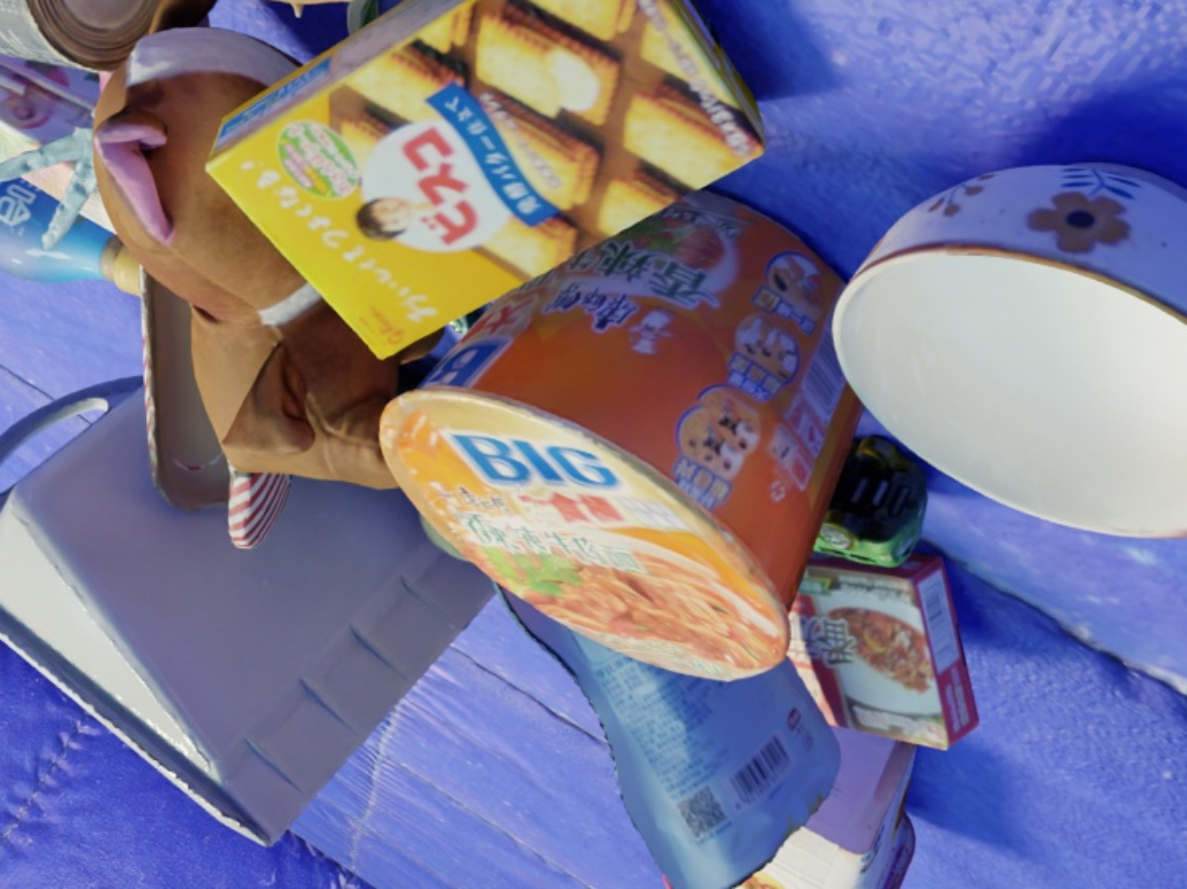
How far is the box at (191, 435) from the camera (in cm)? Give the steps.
Edges: (141, 275), (280, 512)
Actual size ≈ 12.5 cm
Apparent size = √((280 - 141)² + (512 - 275)²) = 275 px
Focal length ≈ 1480 px
Distance = focal length · actual size / apparent size = 1480 · 12.5 / 275 = 67.3 cm
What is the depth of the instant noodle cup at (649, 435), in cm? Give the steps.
Edges: (704, 193), (704, 679)
Actual size ≈ 16.5 cm
Apparent size = 679 - 193 = 486 px
Distance = focal length · actual size / apparent size = 1480 · 16.5 / 486 = 50.2 cm
